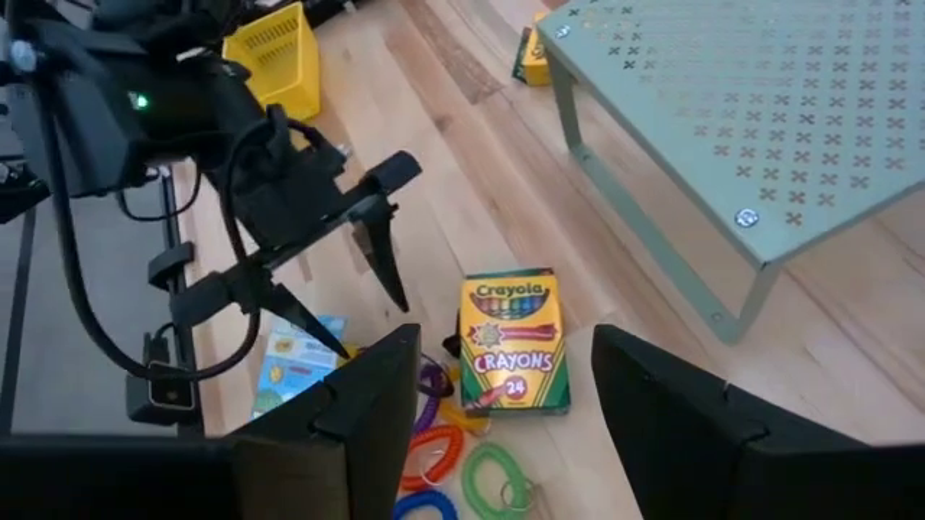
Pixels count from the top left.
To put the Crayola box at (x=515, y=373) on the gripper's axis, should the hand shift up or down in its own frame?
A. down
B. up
A
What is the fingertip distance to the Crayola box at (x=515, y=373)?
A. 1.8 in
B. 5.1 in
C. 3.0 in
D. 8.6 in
D
